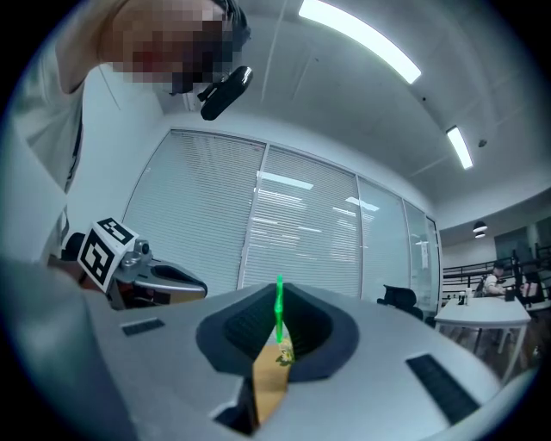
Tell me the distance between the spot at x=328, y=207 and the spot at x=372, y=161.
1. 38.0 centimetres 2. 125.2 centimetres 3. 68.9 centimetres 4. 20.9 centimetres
2.
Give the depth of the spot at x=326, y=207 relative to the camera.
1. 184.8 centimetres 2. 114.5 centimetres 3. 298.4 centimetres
2.
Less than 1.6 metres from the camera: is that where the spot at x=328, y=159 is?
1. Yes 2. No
1.
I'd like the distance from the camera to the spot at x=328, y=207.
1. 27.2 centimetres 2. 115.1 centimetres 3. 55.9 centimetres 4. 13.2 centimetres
2.
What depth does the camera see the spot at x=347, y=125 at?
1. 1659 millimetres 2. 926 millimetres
1.
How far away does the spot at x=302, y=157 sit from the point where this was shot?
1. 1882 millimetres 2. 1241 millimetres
2.
